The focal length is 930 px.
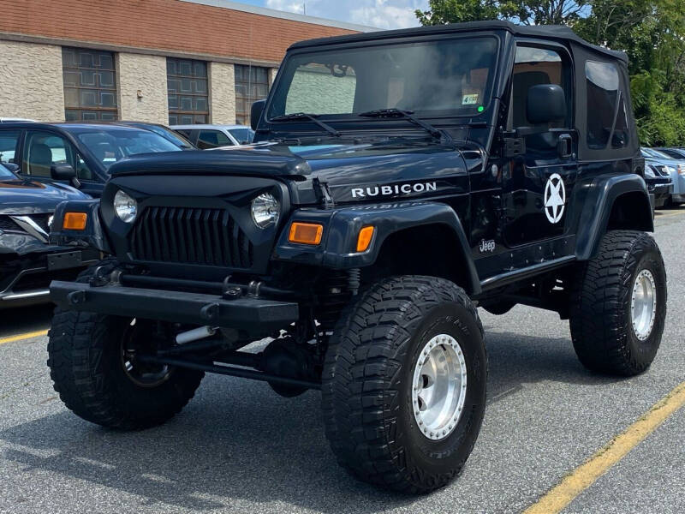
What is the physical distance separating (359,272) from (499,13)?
3012 centimetres

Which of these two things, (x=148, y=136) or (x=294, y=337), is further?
(x=148, y=136)

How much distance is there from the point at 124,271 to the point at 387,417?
150cm

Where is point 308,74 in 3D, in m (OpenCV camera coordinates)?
(-0.21, -1.12, 5.68)

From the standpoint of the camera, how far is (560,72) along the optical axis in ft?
18.4

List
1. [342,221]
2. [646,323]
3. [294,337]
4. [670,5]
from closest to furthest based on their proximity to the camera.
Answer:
[342,221] < [294,337] < [646,323] < [670,5]

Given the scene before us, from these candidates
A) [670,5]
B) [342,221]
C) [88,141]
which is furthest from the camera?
[670,5]

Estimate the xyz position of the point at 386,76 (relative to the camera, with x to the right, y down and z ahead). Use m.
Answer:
(0.25, -1.01, 5.22)

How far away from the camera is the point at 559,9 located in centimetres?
3259

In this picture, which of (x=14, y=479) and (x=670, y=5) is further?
(x=670, y=5)

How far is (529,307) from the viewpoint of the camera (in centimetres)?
843

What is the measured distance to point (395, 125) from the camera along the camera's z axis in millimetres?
5043

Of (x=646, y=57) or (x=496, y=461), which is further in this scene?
(x=646, y=57)

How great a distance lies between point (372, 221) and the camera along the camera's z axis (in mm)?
3691

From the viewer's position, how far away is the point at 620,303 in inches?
219

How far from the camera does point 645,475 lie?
4164 mm

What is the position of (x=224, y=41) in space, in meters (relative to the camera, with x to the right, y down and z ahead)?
(-4.02, -7.35, 31.77)

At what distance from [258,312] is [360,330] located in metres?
0.44

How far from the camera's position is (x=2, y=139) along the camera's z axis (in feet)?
31.9

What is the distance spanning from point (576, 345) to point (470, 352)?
1837 mm

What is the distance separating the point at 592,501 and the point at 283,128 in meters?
2.79

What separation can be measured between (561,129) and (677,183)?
17155 millimetres

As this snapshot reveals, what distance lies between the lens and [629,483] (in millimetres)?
4062
